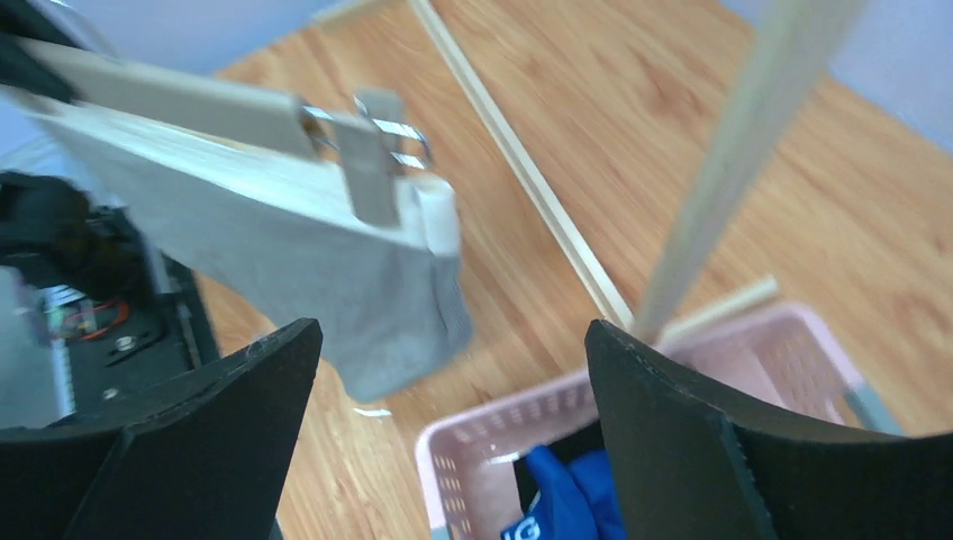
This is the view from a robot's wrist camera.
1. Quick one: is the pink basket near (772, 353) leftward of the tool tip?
No
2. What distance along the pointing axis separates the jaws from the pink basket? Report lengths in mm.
Estimated 112 millimeters.
